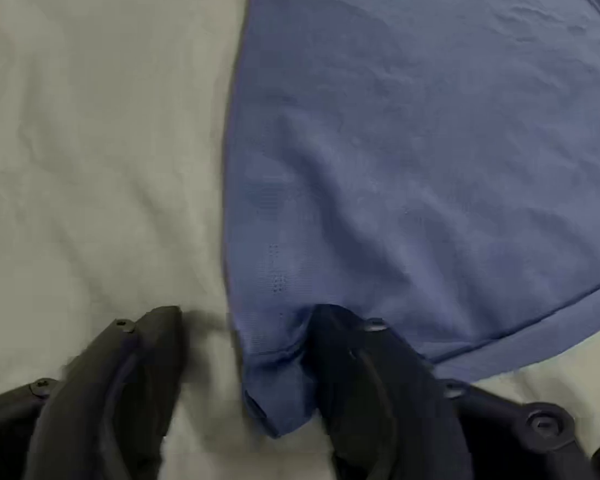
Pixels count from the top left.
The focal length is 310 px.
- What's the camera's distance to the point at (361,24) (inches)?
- Looks like 6.7 inches.
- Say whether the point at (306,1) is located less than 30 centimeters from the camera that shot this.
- Yes
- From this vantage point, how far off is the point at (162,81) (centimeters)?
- I'd say 13.5 centimeters.
